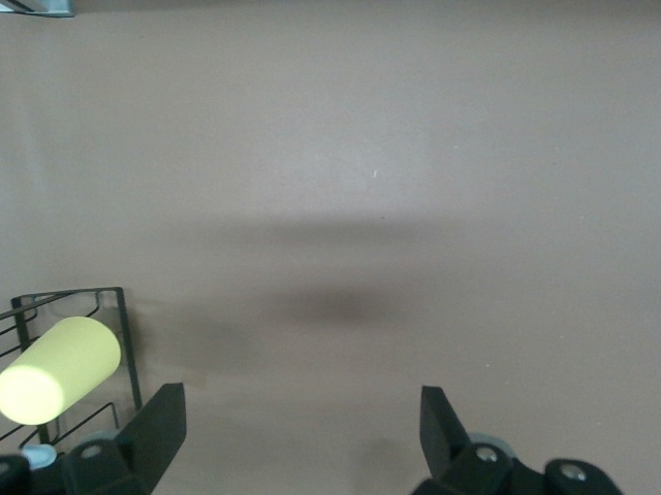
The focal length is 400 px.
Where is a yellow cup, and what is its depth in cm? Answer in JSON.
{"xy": [76, 355], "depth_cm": 36.2}
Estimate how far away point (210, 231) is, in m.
0.460
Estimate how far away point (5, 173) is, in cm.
45.7
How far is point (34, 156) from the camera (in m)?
0.454
